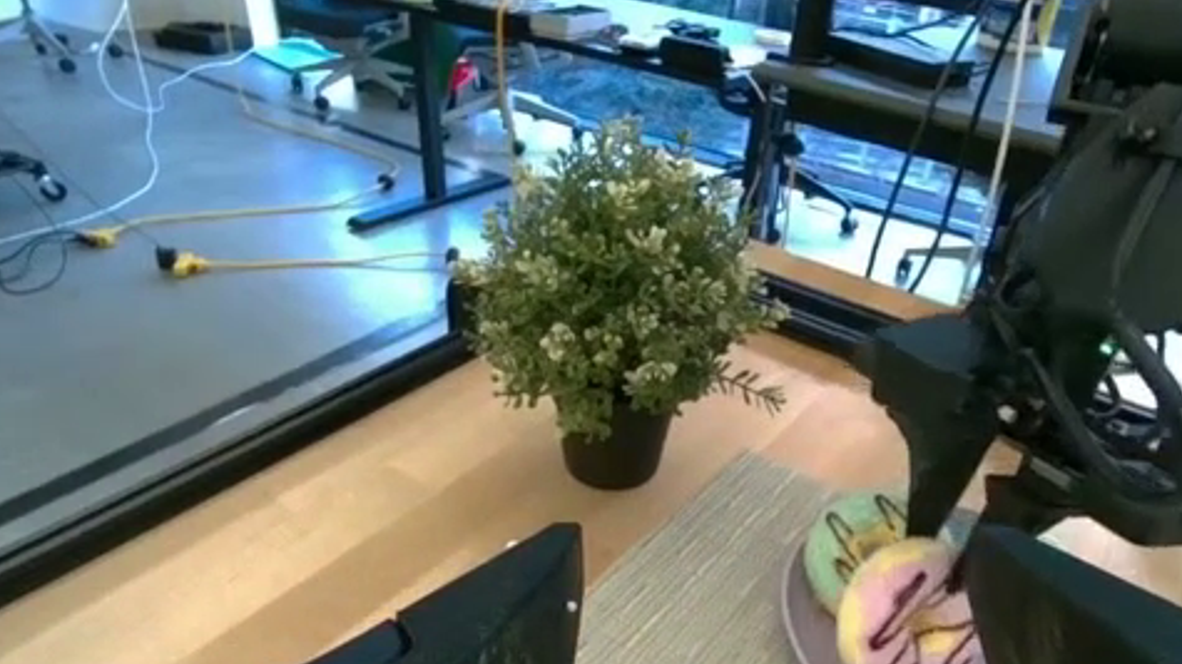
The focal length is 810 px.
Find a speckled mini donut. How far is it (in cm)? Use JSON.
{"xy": [857, 528], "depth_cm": 45.1}
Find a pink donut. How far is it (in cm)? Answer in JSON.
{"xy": [907, 627], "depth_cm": 40.1}
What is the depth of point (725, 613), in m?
0.456
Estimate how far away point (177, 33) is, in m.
4.704
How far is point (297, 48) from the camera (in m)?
4.891
